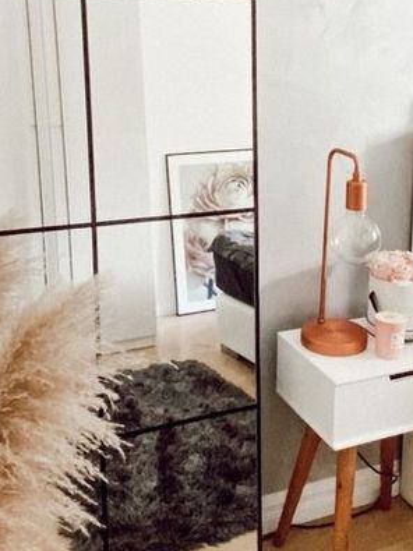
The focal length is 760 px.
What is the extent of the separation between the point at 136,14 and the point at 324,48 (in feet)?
1.66

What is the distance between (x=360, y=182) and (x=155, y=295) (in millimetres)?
541

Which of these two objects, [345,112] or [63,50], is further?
[345,112]

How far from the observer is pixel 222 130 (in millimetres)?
1732

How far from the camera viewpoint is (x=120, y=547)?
1871 mm

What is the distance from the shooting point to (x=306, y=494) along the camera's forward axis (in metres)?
2.17

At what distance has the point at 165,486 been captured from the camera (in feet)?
6.17

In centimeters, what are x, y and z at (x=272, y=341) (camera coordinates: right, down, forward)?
(18, 17, 203)

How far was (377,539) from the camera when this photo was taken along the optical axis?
2104 millimetres

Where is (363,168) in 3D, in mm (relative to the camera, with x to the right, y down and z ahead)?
(419, -289, 1968)

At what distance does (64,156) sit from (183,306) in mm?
454

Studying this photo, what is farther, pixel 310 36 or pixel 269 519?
pixel 269 519

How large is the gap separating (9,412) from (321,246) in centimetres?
106

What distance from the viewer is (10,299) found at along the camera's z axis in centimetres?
146

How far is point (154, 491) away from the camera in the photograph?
188 centimetres

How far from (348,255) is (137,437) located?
2.14 feet

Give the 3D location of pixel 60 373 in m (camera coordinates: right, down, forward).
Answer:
(-0.22, 0.14, 1.18)

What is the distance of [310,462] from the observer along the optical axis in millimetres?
1956

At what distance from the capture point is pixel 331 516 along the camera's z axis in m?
2.20

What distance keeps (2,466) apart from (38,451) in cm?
5
